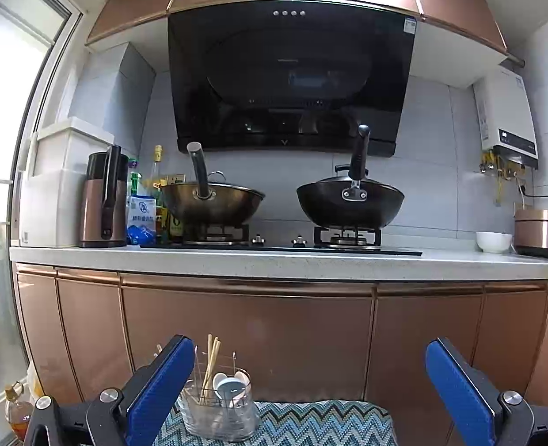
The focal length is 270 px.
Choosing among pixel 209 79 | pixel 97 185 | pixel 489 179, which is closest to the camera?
pixel 97 185

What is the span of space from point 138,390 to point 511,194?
1605 mm

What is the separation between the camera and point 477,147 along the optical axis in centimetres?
105.2

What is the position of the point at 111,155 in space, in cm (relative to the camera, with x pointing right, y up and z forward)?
(-42.2, 18.5, 60.0)

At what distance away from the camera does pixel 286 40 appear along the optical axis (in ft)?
2.500

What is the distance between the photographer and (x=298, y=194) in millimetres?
798

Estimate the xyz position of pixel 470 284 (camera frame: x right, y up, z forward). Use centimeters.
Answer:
(45.2, -13.2, 50.0)

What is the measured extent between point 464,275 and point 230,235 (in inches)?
26.39

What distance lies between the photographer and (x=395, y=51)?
766mm

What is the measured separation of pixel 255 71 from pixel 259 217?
1.903 ft

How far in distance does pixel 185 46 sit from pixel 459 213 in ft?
4.428

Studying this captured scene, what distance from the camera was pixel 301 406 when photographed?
49.5 cm

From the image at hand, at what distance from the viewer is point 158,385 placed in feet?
0.265

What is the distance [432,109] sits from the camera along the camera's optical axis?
107.7 centimetres

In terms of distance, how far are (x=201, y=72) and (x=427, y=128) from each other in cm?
99.9

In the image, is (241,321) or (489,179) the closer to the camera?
(241,321)

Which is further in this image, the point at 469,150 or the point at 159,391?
the point at 469,150

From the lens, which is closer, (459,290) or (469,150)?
(459,290)

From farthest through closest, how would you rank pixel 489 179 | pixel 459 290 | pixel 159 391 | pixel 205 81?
pixel 489 179
pixel 205 81
pixel 459 290
pixel 159 391

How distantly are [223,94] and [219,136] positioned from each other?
0.835 ft

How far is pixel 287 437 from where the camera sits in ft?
1.282

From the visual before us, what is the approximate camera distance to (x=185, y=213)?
789 mm

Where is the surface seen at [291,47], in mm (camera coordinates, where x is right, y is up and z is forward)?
(36, 584, 769)
